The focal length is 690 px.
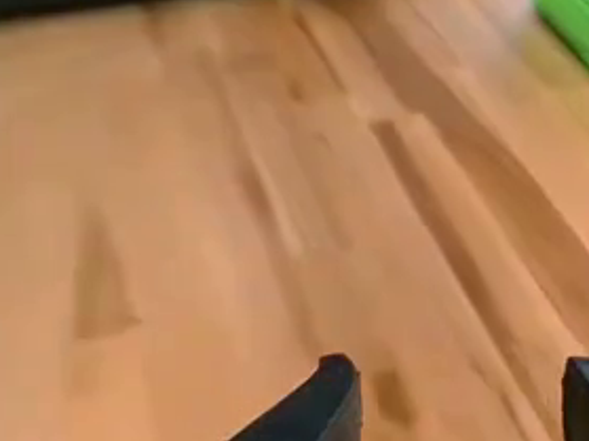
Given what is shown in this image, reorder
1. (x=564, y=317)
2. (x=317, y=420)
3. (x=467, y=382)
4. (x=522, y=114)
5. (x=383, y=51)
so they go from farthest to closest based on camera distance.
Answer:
(x=383, y=51)
(x=522, y=114)
(x=564, y=317)
(x=467, y=382)
(x=317, y=420)

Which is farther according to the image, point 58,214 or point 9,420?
point 58,214

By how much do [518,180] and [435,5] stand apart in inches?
9.51

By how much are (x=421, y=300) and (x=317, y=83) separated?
0.744 ft

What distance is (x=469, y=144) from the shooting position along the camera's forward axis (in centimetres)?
48.4

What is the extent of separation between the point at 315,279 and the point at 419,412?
10.5 cm

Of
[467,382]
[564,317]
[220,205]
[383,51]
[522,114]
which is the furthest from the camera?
[383,51]

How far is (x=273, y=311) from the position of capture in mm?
390

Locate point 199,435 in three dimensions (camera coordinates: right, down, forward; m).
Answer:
(-0.045, 0.105, 0.339)

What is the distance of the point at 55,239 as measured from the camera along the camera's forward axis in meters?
0.44

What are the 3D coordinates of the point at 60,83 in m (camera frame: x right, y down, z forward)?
(-0.174, -0.103, 0.563)

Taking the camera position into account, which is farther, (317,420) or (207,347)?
(207,347)

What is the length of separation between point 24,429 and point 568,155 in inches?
14.85

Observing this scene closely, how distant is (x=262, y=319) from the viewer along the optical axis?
0.39 metres

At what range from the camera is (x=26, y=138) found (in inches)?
20.31

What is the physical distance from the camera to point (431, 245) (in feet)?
1.37

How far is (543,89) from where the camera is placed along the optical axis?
20.71 inches

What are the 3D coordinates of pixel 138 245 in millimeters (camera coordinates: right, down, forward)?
(-92, 16, 434)

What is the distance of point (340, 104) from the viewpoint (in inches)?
20.68

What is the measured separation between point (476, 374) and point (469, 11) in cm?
38.7

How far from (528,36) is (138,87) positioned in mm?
326

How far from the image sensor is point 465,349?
1.185ft

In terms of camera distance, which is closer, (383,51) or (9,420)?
(9,420)
